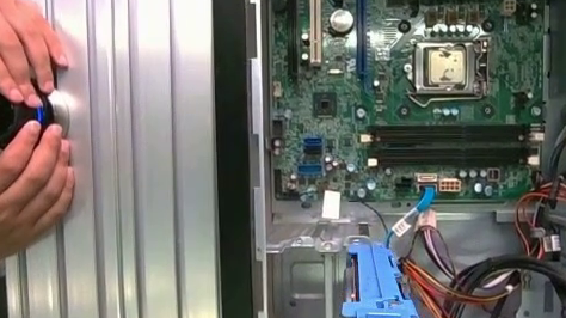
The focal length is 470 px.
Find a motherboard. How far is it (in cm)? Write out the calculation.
Location: (408, 37)
Edge pixels: (271, 57), (542, 57)
Span in pixels = 542 − 271 = 271 px
Actual span ≈ 24.4 cm
Depth = focal length × actual span / span in pixels = 470 × 24.4 / 271 = 42.3 cm
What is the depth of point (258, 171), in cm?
28.3
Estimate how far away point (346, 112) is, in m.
0.43
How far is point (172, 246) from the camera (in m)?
0.46
